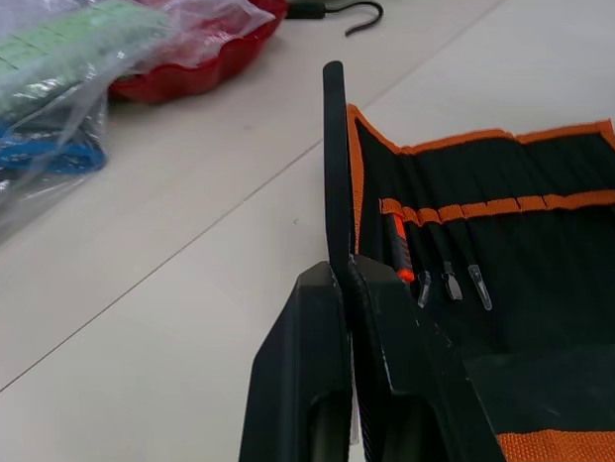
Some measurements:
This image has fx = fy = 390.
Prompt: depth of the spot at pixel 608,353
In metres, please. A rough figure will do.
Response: 0.18 metres

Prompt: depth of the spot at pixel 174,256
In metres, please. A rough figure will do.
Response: 0.25 metres

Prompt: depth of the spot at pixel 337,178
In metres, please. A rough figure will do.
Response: 0.11 metres

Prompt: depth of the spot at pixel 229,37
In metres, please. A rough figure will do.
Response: 0.37 metres

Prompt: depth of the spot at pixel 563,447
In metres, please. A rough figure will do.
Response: 0.16 metres

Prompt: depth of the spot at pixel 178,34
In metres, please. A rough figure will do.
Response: 0.36 metres

